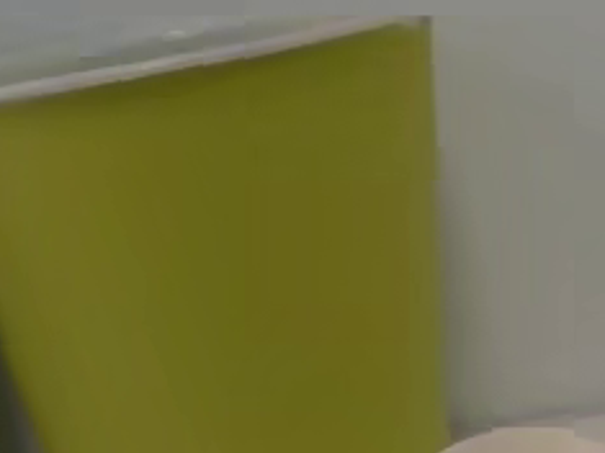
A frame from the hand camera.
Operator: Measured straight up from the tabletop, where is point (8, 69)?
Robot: 0.228 meters
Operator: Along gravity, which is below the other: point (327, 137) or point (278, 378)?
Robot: point (278, 378)
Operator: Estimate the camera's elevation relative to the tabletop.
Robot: 0.248 meters
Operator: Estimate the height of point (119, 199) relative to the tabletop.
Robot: 0.192 meters
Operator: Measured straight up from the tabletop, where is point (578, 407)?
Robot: 0.000 meters
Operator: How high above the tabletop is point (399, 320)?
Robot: 0.125 meters
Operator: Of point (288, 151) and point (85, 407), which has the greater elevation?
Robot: point (288, 151)
